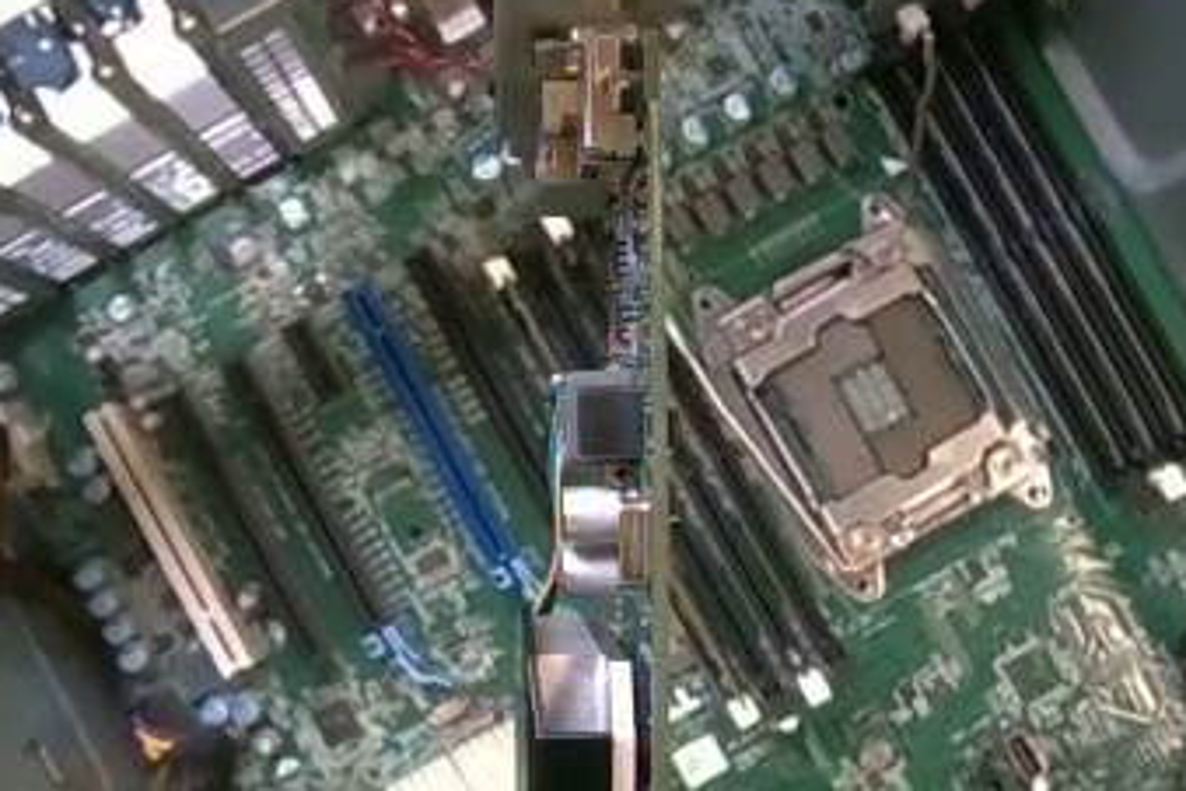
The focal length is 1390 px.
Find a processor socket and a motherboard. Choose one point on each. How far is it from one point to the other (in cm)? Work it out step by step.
Processor socket: at (855, 390), depth ≈ 39.7 cm
Motherboard: at (1002, 589), depth ≈ 39.7 cm
Offset across the image ≈ 7.1 cm
Depth offset = 39.7 − 39.7 = 0.0 cm
Straight-line distance = √(offset across the image² + depth offset²) = √(7.1² + 0.0²) = 7.1 cm
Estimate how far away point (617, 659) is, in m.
0.158
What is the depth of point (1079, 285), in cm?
39.2
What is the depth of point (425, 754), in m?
0.404
